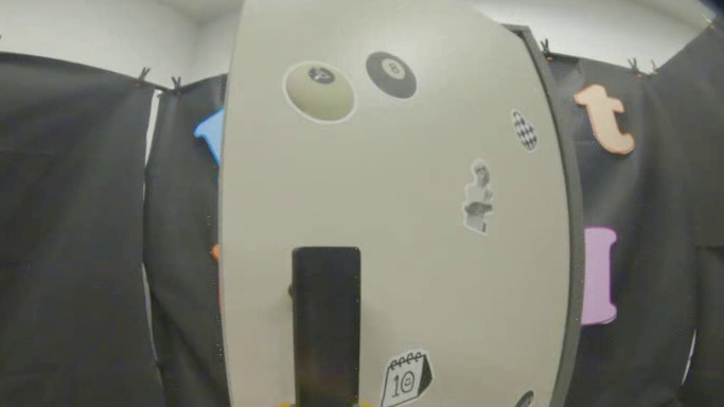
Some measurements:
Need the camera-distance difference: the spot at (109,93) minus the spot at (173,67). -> -28.6 inches
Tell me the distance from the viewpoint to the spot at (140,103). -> 45.8 inches
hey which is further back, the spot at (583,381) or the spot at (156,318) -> the spot at (156,318)
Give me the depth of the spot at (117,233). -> 39.5 inches
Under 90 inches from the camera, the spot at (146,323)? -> yes
